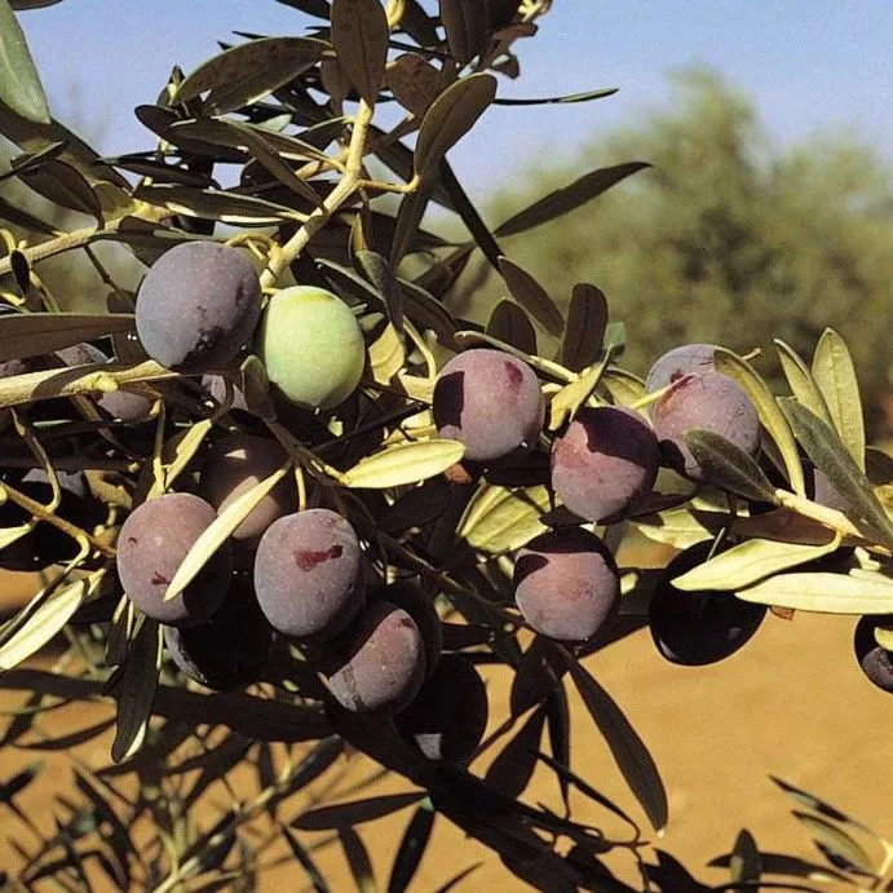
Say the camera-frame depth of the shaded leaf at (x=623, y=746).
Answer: About 0.462 meters.
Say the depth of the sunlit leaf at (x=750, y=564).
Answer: About 0.378 meters.
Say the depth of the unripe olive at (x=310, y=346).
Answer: About 0.358 meters.
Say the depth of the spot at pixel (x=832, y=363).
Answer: About 0.421 meters.
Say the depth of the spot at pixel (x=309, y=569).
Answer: About 0.368 meters.
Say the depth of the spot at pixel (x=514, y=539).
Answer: About 0.431 meters.
